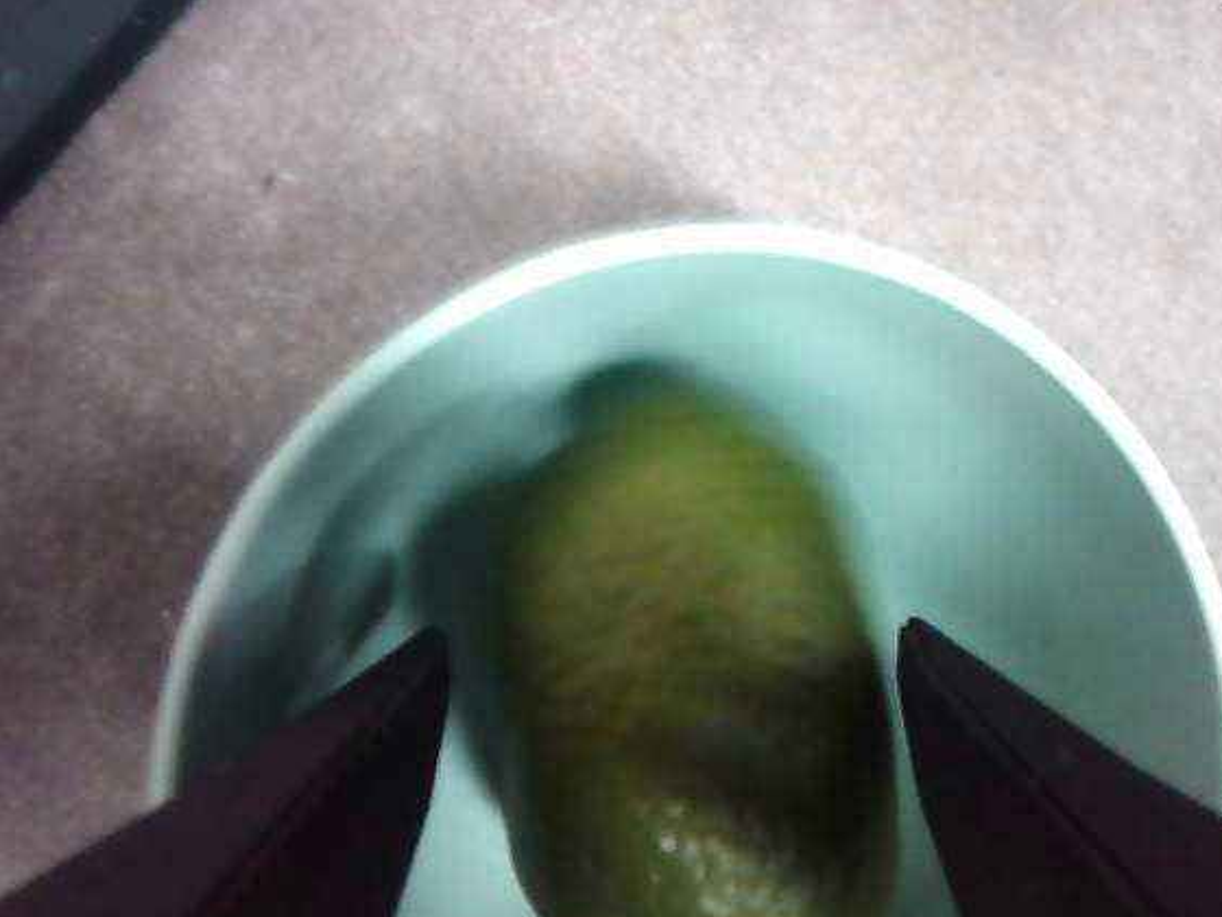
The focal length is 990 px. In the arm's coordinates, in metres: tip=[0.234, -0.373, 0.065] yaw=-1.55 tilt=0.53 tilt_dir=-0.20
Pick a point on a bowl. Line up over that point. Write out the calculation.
Bowl: at (1002, 509)
Going straight down, the gripper lands at: (685, 652)
Offset right in the picture ≈ 0.045 m
Offset up in the picture ≈ 0.018 m
Picture right, in the arm's axes = (cos(yaw), sin(yaw)) = (cos(-1.55), sin(-1.55)) = (0.021, -1.000)
Picture up, in the arm's axes = (-sin(yaw), cos(yaw)) = (1.000, 0.021)
Move = offset right × picture right + offset up × picture up = 0.045 × (0.021, -1.000) + 0.018 × (1.000, 0.021) = (0.019, -0.045) m
Goal = tip + move = (0.234, -0.373) + (0.019, -0.045) = (0.253, -0.418) m
Distance to move = √(0.019² + (-0.045)²) = 0.049 m
Already lined up (within 0.02 m)? 0.049 ≥ 0.02, so no
